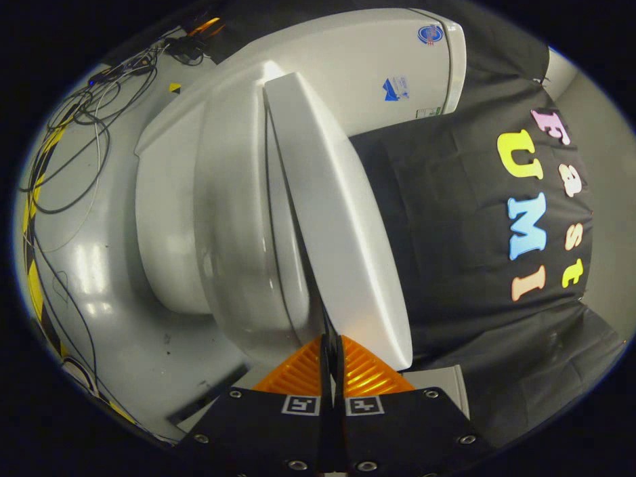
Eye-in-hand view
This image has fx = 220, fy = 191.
Input: Which of the seat near (x=287, y=258) and the spot at (x=414, y=278) is the camera farther from?
(a) the spot at (x=414, y=278)
(b) the seat near (x=287, y=258)
Output: a
Input: Estimate the distance between the camera and the bowl near (x=226, y=217).
(a) 30.1 inches
(b) 10.2 inches
(c) 17.5 inches
(d) 6.0 inches
Output: d
Input: How far does the spot at (x=480, y=342) lie from the point of view of this shot?
(a) 21.0 inches
(b) 30.6 inches
Output: b
Input: How far away from the viewer does the spot at (x=440, y=330) sit?
(a) 25.1 inches
(b) 55.2 inches
(c) 37.2 inches
Output: c
Input: What's the depth of the spot at (x=462, y=154) in this frame?
(a) 30.7 inches
(b) 141.7 inches
(c) 65.9 inches
Output: a
Input: The spot at (x=488, y=263) or the spot at (x=293, y=190), which one's closer?
(a) the spot at (x=293, y=190)
(b) the spot at (x=488, y=263)
Output: a
Input: What's the camera depth reading for the spot at (x=513, y=152)?
(a) 44.8 inches
(b) 26.0 inches
Output: b
